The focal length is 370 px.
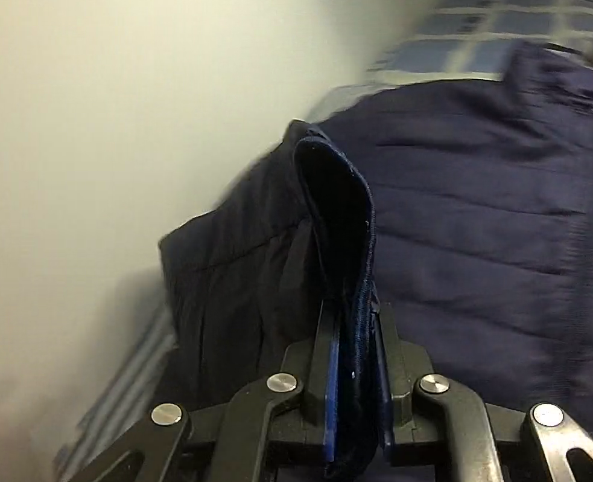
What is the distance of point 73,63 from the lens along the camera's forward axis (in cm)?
30.8

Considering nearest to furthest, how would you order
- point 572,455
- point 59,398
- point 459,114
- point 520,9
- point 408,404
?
1. point 572,455
2. point 408,404
3. point 459,114
4. point 59,398
5. point 520,9

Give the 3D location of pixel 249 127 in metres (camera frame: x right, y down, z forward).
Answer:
(-0.066, -0.150, 0.481)

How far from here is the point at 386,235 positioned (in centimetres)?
26.7

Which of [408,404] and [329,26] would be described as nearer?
[408,404]

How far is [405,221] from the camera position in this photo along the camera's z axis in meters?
0.27

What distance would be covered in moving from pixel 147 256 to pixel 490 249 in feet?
1.22

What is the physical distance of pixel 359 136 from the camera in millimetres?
345

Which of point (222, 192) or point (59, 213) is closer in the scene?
point (59, 213)

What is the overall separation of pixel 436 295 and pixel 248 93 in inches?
14.52

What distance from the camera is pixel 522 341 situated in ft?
0.58

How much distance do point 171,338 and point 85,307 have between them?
117 millimetres

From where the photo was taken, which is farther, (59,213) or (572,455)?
(59,213)

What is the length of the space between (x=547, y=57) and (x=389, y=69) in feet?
0.87

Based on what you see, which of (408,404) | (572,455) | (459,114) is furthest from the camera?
(459,114)

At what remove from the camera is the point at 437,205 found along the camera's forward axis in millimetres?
261

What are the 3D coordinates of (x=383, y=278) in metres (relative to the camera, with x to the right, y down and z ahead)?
(0.058, 0.026, 0.248)

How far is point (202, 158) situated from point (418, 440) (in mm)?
434

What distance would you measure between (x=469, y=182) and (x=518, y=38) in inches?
12.77

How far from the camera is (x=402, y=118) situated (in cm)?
33.4

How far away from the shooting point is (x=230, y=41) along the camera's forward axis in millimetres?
424

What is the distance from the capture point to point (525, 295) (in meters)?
0.19

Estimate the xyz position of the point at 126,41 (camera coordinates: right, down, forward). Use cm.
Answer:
(-19.7, -21.2, 34.0)
